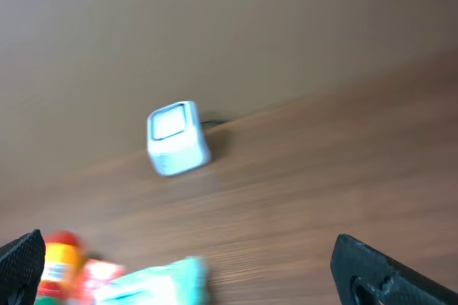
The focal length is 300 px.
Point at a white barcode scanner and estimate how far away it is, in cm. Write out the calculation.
Location: (177, 148)
Edge pixels: (147, 147), (201, 130)
Size in the image = √((201 - 147)² + (147 - 130)²) = 57 px
True size ≈ 10.1 cm
Depth = focal length · true size / size in the image = 300 · 10.1 / 57 = 53.2 cm
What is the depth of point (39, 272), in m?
0.091
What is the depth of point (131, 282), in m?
0.304
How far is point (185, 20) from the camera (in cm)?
55.0
